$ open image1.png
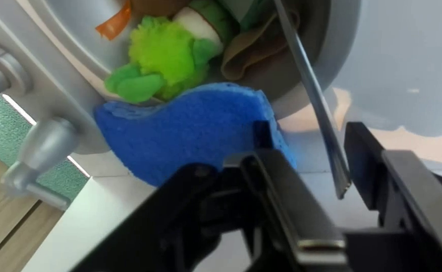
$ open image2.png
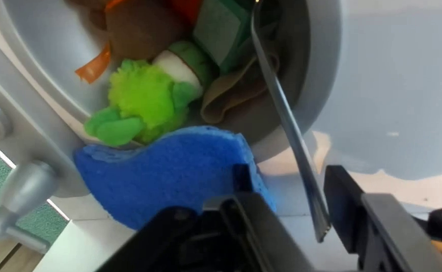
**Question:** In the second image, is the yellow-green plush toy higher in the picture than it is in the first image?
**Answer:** no

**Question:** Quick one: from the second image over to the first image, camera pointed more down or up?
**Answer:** down

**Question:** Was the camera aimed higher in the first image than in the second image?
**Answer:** no

